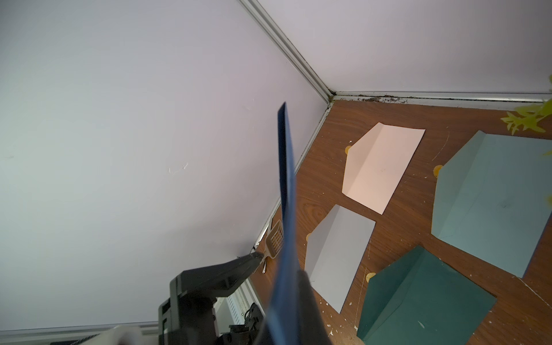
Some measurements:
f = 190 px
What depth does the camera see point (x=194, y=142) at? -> 595 mm
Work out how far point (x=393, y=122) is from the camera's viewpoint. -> 584 mm
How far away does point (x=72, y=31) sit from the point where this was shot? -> 408 mm
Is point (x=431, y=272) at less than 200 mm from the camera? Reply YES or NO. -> NO
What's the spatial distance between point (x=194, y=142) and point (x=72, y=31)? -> 322 mm
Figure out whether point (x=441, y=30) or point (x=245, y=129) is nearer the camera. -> Point (x=441, y=30)
